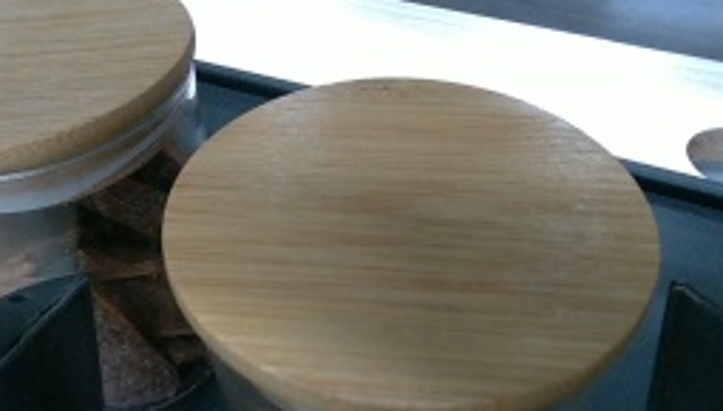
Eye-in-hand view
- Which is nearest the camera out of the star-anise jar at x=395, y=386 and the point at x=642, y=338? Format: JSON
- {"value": "star-anise jar at x=395, y=386"}
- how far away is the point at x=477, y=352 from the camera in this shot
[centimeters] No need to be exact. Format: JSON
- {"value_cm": 7}
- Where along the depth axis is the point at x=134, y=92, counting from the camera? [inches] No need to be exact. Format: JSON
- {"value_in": 4}
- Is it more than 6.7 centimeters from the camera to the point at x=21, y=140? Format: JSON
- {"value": true}
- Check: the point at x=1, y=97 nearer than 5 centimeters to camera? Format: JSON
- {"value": false}
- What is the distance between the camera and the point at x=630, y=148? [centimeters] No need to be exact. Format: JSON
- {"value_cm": 27}
